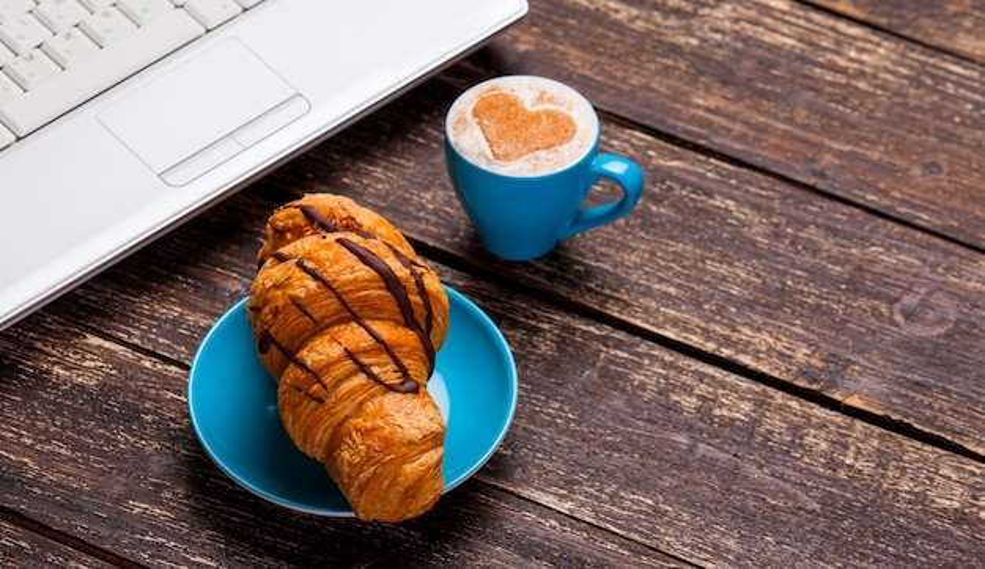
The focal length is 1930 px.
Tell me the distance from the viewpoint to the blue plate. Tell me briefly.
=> It's about 34.3 inches away.
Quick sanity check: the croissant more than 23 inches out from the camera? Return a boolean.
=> True
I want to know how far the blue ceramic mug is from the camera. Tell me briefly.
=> Maybe 36.4 inches.
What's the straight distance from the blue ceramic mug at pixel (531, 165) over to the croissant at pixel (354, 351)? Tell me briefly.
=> About 5.9 inches, straight-line.
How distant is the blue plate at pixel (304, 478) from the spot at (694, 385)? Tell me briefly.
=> Roughly 7.7 inches.
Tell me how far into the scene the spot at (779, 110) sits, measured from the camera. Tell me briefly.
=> 41.0 inches.
